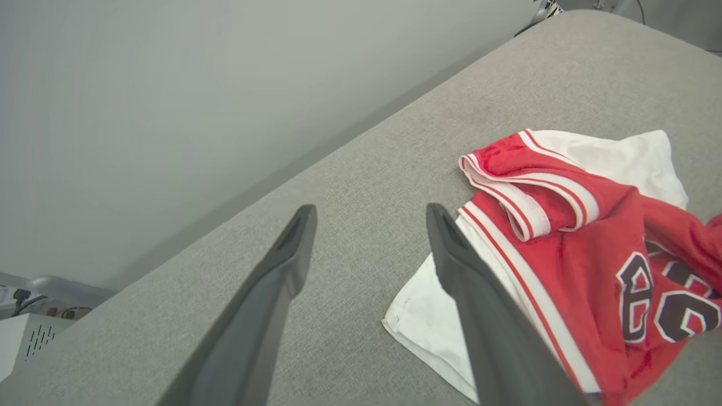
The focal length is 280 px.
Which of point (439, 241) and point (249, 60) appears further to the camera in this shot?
point (249, 60)

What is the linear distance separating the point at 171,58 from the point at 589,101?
20.71 inches

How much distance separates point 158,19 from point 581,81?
535mm

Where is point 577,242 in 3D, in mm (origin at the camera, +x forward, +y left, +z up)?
(213, -169, -39)

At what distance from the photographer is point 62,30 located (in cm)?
24.9

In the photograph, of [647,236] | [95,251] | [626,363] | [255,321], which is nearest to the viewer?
[255,321]

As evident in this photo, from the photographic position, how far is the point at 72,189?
1.158ft

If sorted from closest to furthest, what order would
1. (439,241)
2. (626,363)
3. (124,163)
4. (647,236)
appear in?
(439,241) → (626,363) → (647,236) → (124,163)

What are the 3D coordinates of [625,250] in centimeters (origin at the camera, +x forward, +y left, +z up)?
(18.5, -18.3, -4.0)

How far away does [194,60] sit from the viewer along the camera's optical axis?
343mm

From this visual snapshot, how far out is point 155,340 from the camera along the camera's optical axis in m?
0.215

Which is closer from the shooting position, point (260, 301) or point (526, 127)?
point (260, 301)

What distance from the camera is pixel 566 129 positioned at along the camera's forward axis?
1.044 ft

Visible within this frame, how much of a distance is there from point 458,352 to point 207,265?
0.727 ft

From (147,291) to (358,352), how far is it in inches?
7.76

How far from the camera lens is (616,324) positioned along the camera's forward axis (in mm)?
173

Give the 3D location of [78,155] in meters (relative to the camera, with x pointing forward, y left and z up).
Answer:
(0.331, 0.357, 0.048)

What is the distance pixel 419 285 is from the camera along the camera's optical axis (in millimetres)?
213

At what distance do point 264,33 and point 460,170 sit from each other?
0.306m

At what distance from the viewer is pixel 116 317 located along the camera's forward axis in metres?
0.230

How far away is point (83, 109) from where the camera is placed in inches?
11.93

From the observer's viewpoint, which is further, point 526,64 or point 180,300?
point 526,64
